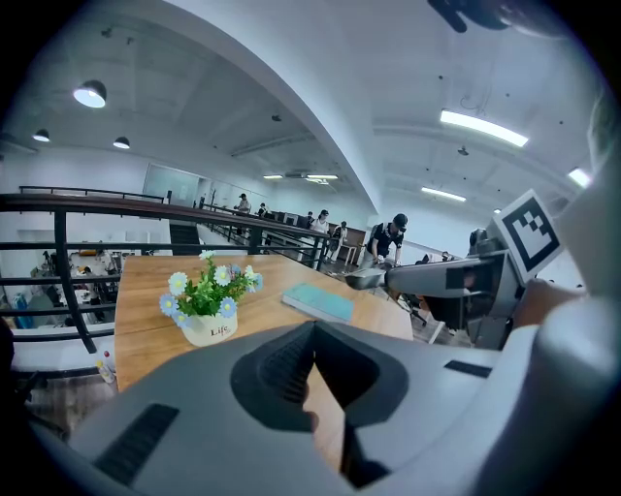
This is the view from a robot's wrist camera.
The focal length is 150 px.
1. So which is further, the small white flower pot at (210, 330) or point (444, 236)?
Farther: point (444, 236)
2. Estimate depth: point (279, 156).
Somewhere near 14.6 feet.
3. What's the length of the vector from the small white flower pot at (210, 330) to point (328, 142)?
~6.6 feet
